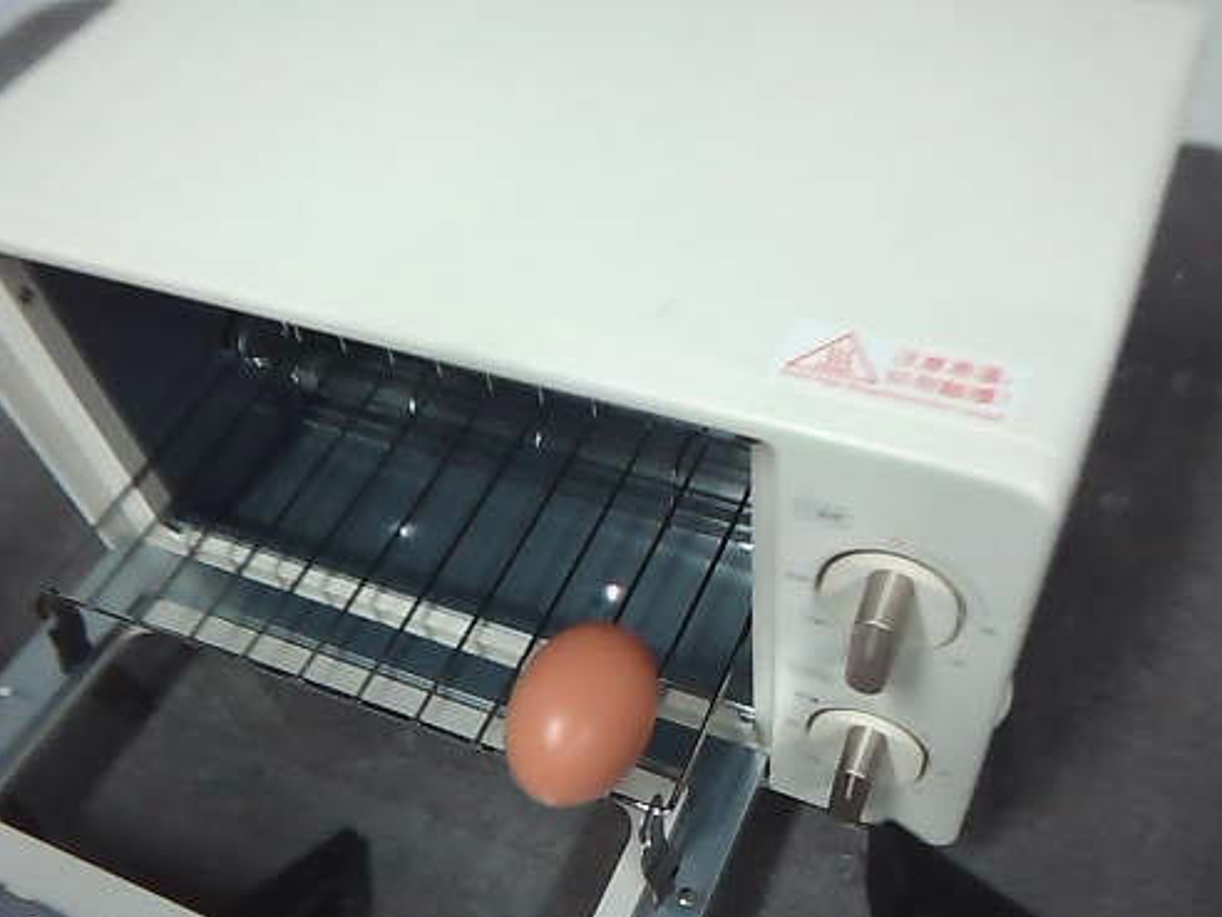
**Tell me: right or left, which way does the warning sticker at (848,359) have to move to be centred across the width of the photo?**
left

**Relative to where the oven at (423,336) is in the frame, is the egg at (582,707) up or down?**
down

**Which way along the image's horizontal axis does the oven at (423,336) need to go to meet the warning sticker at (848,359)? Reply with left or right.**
right

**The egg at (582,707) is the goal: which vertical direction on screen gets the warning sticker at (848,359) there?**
down

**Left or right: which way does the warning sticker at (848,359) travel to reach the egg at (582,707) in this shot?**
left

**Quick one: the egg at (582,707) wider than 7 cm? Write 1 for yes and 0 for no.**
0

